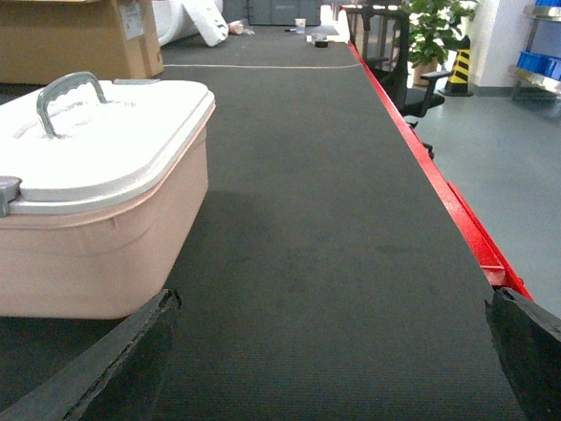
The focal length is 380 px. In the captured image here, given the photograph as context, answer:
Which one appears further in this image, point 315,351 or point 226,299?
point 226,299

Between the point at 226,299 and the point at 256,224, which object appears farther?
the point at 256,224

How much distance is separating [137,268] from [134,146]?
0.351ft

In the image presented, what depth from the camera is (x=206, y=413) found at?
307 mm

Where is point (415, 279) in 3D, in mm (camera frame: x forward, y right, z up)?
(424, 152, -79)

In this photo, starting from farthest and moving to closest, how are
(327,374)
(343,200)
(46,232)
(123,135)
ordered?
(343,200), (123,135), (327,374), (46,232)

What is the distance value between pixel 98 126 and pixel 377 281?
13.10 inches

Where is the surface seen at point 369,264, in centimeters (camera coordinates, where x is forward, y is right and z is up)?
(45.0, 10.5, -6.5)

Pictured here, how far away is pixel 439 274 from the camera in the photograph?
43.2 centimetres

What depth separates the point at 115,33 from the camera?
3.738ft

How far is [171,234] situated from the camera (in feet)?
1.355

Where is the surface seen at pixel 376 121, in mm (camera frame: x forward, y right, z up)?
(921, 232, 216)

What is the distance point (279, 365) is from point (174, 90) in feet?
1.193

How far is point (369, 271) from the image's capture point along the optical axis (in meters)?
0.440

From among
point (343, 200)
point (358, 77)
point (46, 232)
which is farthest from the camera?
point (358, 77)

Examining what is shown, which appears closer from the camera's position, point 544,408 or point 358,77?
point 544,408

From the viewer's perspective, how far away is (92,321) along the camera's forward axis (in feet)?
1.258

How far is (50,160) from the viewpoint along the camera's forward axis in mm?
314

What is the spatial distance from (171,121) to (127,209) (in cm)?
14.5

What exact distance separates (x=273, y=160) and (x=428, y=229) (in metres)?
0.322

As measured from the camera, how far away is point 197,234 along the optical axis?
0.509 metres

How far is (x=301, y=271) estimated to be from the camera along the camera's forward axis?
0.442 metres
